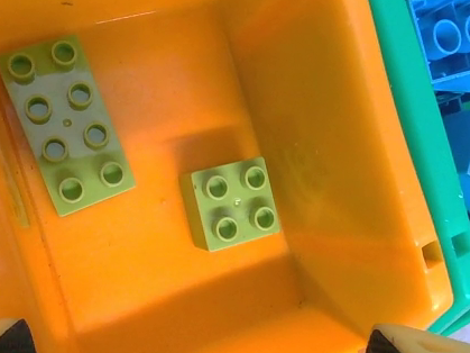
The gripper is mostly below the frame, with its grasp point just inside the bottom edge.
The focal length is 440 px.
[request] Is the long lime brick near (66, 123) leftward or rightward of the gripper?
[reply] Left, I think.
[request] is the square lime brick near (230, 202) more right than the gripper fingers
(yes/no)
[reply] yes
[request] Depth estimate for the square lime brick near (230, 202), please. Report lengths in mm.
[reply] That's 172 mm.
